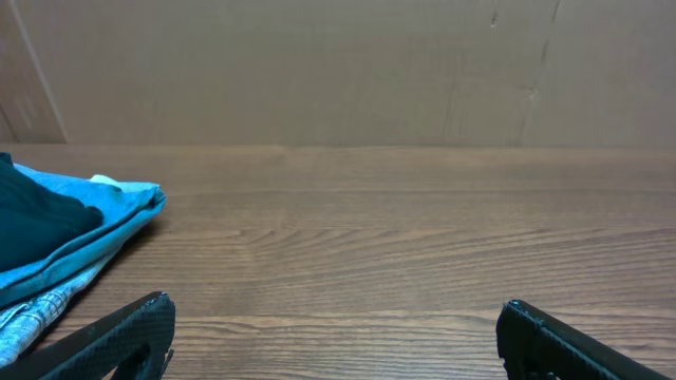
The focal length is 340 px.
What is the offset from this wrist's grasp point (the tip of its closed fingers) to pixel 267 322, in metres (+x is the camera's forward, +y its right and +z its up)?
(0.194, -0.060, -0.078)

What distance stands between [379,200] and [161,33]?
415mm

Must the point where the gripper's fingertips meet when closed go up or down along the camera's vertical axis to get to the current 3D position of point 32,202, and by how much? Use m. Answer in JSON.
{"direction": "up", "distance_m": 0.024}

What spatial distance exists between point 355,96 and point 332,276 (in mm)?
346

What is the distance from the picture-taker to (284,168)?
1.758ft

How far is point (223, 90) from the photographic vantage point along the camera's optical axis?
563mm

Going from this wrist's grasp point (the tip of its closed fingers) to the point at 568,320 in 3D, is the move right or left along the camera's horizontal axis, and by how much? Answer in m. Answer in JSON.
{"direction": "right", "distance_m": 0.203}

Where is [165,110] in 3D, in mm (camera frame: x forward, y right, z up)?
(573, -294, 136)

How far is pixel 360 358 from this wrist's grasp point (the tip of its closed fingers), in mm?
194

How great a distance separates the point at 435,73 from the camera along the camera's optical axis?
57.2cm

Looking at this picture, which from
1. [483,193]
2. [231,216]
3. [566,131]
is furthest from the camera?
[566,131]

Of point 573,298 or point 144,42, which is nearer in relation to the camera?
point 573,298

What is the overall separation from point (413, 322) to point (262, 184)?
29.0 centimetres

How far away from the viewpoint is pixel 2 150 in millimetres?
564

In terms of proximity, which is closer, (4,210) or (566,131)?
(4,210)

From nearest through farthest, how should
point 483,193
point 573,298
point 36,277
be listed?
point 36,277, point 573,298, point 483,193

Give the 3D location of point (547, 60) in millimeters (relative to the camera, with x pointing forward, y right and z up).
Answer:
(573, 350, 220)

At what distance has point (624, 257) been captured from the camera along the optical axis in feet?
1.229

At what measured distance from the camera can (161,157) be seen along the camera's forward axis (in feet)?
1.831

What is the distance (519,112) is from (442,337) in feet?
1.589

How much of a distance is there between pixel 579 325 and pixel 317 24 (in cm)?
50.0

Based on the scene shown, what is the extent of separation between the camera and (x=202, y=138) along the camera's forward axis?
601 millimetres

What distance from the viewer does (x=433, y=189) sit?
1.615 feet

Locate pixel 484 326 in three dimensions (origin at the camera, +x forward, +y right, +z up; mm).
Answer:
(292, 123, -116)

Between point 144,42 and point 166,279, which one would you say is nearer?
point 166,279

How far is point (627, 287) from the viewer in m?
0.336

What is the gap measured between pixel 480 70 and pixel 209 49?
0.441m
